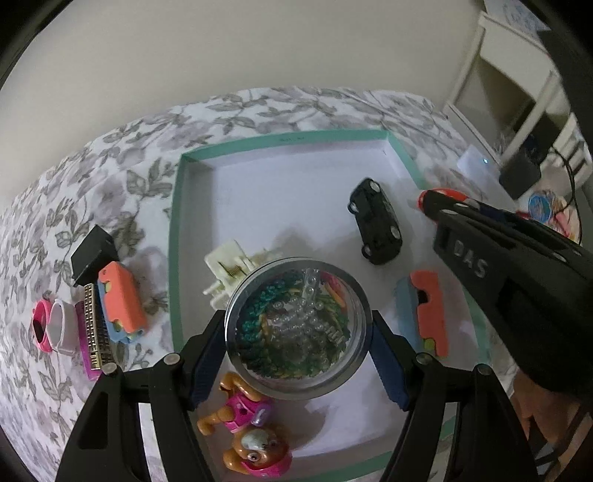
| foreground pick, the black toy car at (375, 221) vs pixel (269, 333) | Pixel (269, 333). |
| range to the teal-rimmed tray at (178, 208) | 174 millimetres. |
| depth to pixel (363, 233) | 183 millimetres. |
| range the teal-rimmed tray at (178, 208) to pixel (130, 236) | 73 millimetres. |
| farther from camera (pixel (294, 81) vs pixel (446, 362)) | Pixel (294, 81). |
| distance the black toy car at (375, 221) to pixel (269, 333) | 120 millimetres. |
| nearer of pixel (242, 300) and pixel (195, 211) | Pixel (242, 300). |
